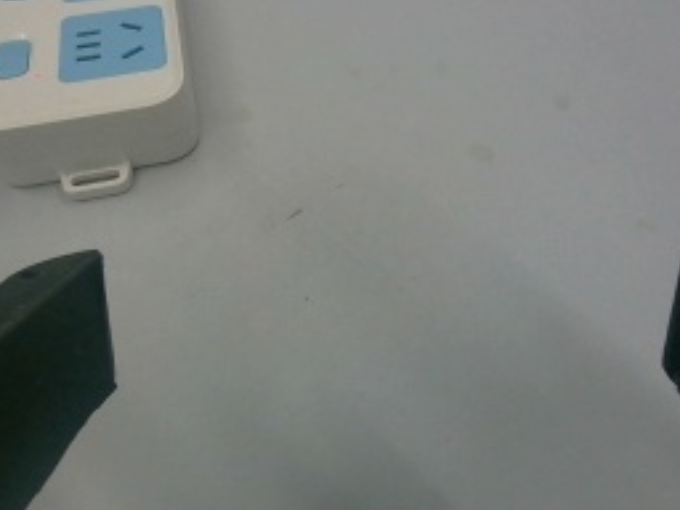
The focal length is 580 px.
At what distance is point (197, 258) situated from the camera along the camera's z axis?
181mm

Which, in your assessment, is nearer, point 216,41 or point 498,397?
point 498,397

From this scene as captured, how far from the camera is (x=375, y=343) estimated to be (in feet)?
0.549

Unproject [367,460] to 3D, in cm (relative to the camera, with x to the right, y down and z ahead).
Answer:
(0.7, 5.3, 15.1)

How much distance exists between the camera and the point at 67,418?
79 mm

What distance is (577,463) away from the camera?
0.151 m

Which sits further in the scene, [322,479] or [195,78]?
[195,78]

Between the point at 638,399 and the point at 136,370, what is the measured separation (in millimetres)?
139

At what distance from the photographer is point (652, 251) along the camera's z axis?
18.5 cm

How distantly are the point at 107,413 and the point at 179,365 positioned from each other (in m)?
0.022

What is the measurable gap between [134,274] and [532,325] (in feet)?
0.398

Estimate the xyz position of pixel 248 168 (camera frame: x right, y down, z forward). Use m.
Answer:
(-0.032, -0.030, 0.200)

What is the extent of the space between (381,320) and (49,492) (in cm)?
9.7

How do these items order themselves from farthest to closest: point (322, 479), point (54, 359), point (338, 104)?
point (338, 104)
point (322, 479)
point (54, 359)

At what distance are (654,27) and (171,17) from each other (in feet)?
0.655

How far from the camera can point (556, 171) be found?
20.1cm

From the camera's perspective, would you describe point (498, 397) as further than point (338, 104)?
No

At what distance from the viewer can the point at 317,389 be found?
160 millimetres

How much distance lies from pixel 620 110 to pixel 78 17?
200 mm

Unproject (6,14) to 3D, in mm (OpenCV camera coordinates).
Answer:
(-116, -84, 196)

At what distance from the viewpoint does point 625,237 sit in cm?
18.7

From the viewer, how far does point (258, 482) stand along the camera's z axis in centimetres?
14.8

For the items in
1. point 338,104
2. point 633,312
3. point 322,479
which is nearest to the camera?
point 322,479
